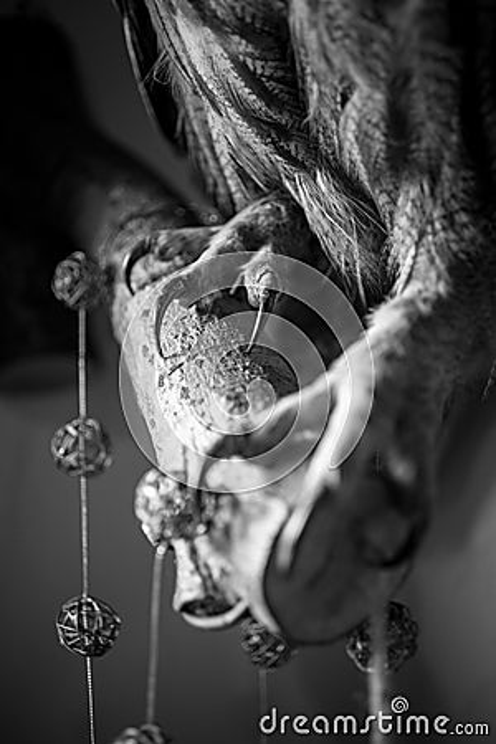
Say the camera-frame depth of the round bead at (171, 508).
54.0 cm
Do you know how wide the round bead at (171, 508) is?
2.3 cm
